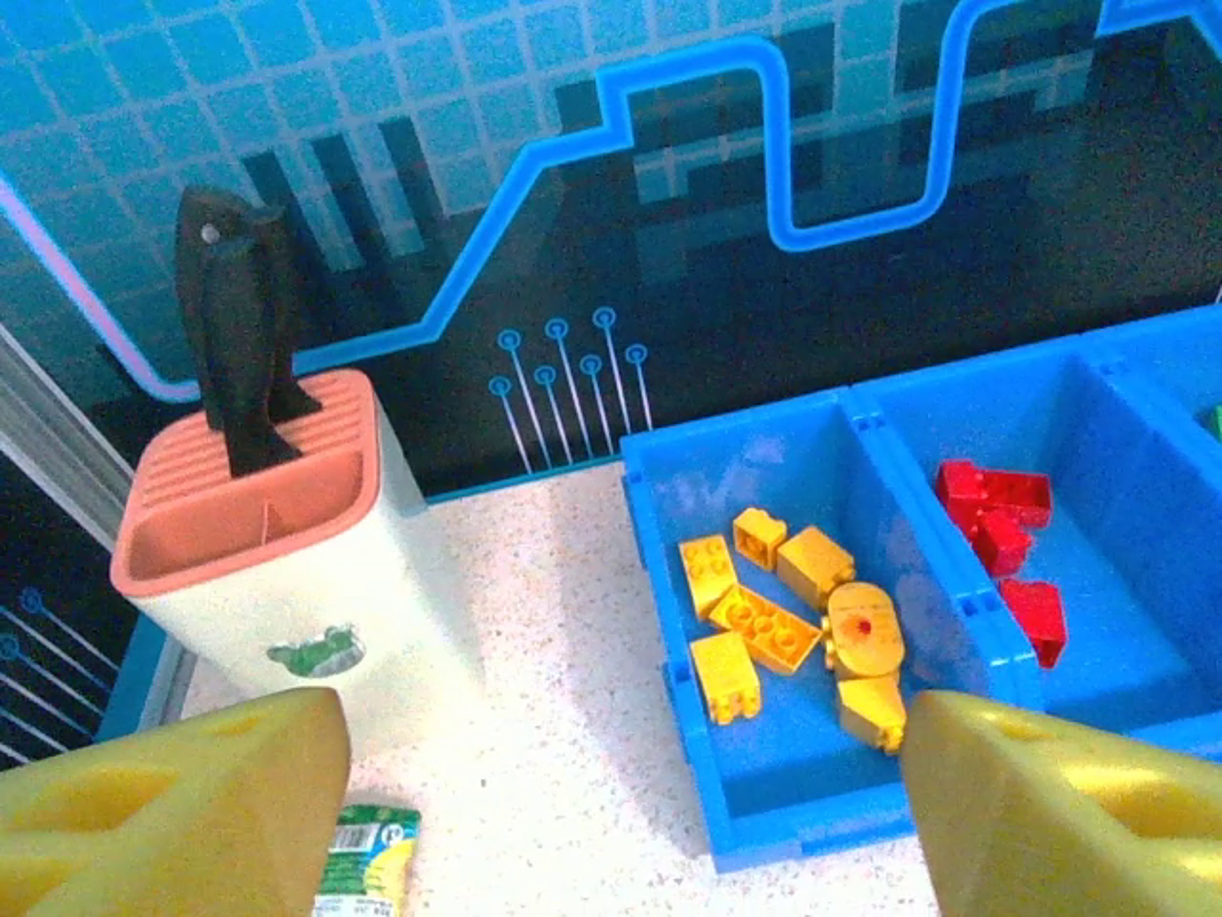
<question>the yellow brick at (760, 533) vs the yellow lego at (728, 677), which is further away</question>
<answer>the yellow brick</answer>
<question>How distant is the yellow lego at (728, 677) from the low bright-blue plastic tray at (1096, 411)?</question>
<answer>roughly 28.1cm</answer>
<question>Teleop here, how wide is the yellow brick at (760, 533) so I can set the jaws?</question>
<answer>roughly 3.5cm</answer>
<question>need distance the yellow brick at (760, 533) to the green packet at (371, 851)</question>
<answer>roughly 30.4cm</answer>
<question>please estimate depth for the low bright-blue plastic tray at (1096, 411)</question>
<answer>roughly 45.5cm</answer>
